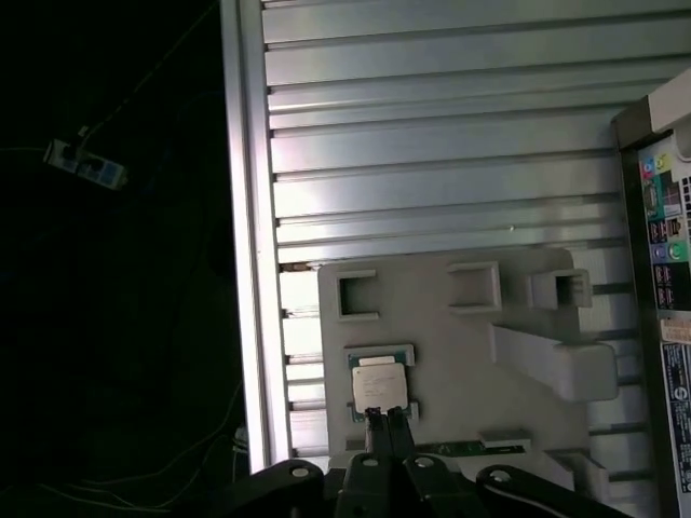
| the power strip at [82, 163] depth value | 119.8 cm |
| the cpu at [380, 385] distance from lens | 34.5 cm |
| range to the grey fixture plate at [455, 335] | 35.9 cm |
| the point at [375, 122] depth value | 37.7 cm |
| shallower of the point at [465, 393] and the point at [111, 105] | The point at [465, 393] |
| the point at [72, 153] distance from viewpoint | 119.9 cm |
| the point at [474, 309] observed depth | 32.2 cm |
